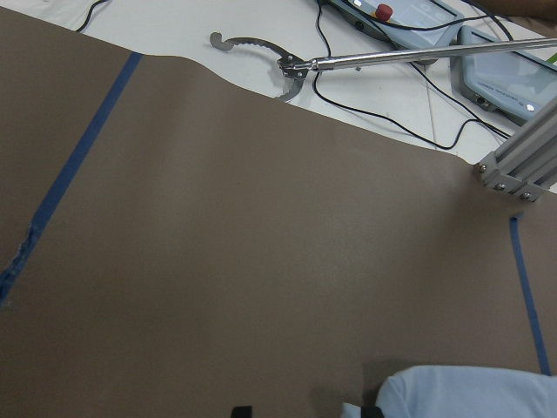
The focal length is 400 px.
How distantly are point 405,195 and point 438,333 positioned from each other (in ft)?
0.430

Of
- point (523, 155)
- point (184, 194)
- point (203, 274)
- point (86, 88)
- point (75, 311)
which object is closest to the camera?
point (75, 311)

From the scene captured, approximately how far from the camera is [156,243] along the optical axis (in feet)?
0.929

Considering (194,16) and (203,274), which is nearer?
(203,274)

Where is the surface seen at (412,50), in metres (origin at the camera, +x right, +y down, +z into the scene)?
(0.216, -0.258, 0.651)

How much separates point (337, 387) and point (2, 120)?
307mm

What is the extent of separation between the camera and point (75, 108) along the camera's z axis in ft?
1.064

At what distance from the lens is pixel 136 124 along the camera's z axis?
0.334m

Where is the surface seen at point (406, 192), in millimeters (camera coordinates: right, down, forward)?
(123, -19, 390)

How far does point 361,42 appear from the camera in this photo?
2.358 feet

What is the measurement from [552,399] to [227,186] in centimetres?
30.5

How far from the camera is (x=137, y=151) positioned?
320mm

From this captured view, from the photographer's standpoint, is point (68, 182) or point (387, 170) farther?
point (387, 170)

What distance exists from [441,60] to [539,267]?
20.53 inches

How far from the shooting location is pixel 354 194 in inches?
14.43

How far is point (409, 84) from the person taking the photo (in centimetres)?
69.6

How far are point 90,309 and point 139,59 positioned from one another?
239 mm

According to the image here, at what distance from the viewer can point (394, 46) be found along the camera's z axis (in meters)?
0.733

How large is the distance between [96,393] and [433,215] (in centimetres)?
31.0

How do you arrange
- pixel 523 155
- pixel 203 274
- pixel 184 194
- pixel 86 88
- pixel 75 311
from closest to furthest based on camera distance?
pixel 75 311 → pixel 203 274 → pixel 184 194 → pixel 86 88 → pixel 523 155

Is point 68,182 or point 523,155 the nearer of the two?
point 68,182

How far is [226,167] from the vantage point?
339 mm

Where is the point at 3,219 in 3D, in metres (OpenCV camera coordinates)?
(-0.177, 0.005, 0.260)
